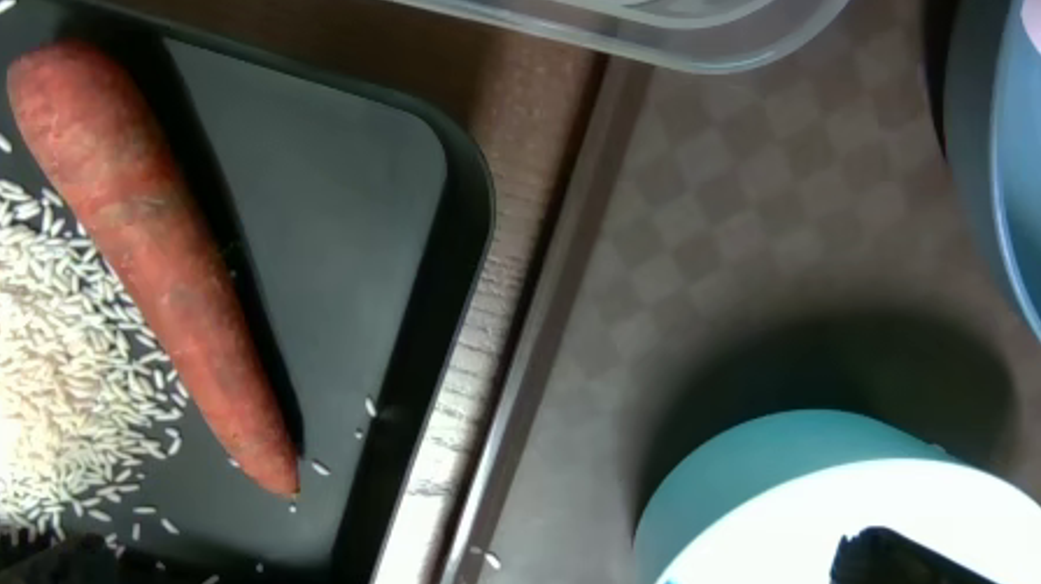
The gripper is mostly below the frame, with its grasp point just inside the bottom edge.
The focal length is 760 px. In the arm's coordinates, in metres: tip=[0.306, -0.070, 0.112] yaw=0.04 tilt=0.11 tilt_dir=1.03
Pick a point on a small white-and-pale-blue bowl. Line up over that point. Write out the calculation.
Small white-and-pale-blue bowl: pixel (811, 475)
Going straight down, the gripper lands at: (446, 288)
Offset right in the picture: about 0.087 m
Offset up in the picture: about -0.037 m
Picture right, in the arm's axes = (cos(yaw), sin(yaw)) = (cos(0.04), sin(0.04)) = (0.999, 0.040)
Picture up, in the arm's axes = (-sin(yaw), cos(yaw)) = (-0.040, 0.999)
Move = offset right * picture right + offset up * picture up = 0.087 * (0.999, 0.040) + (-0.037) * (-0.040, 0.999) = (0.088, -0.033) m
New position = tip + move = (0.306, -0.070) + (0.088, -0.033) = (0.394, -0.103) m
Length of the move = sqrt(0.088^2 + (-0.033)^2) = 0.094 m
Lined up to begin with (within 0.02 m)? 0.094 >= 0.02, so no
